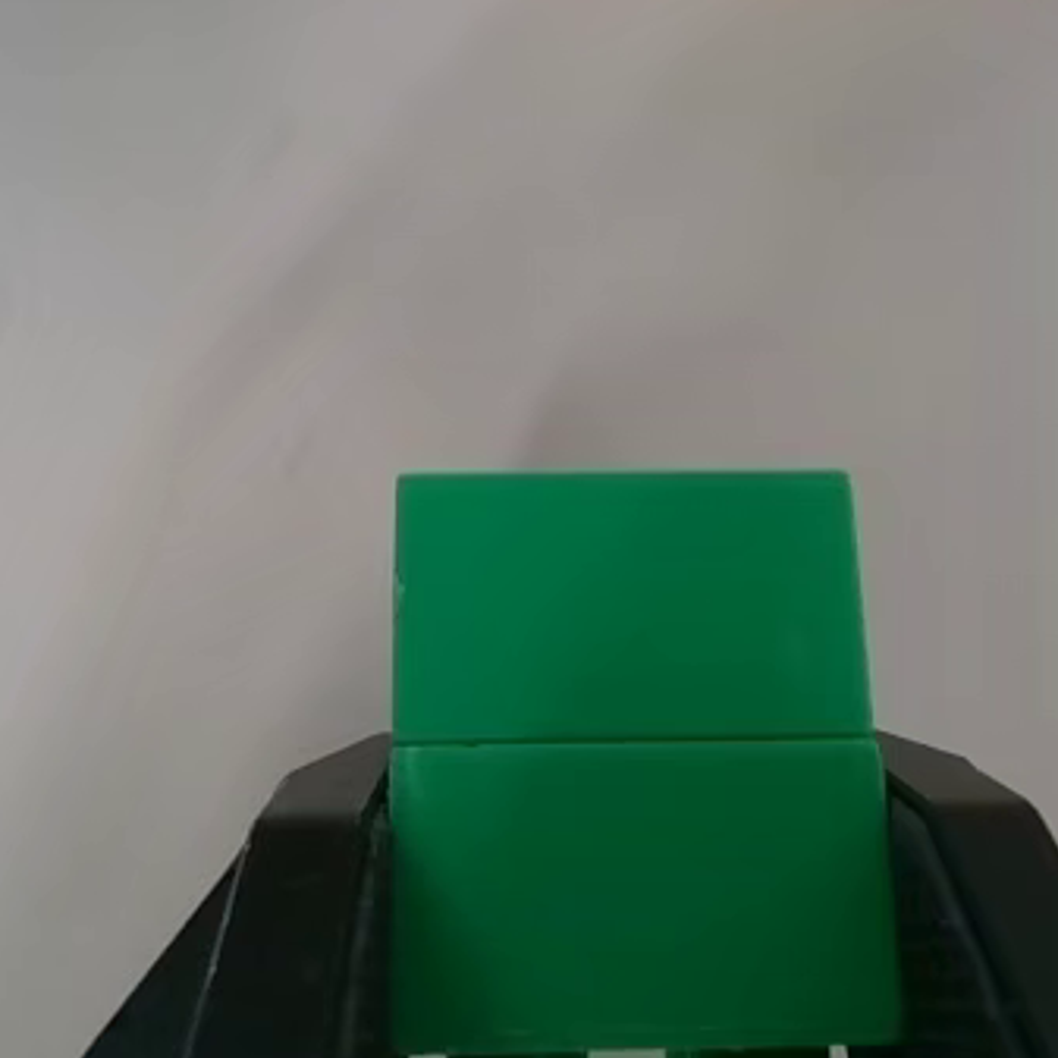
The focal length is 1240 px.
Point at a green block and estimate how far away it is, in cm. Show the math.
Pixel: (569, 607)
Opposite edges: (396, 609), (857, 605)
Size in the image = √((857 - 396)² + (609 - 605)²) = 461 px
Actual size ≈ 3.1 cm
Distance = focal length · actual size / size in the image = 1240 · 3.1 / 461 = 8.3 cm
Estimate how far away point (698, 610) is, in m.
0.084
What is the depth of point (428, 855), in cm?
7.9
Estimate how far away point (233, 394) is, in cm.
14.6
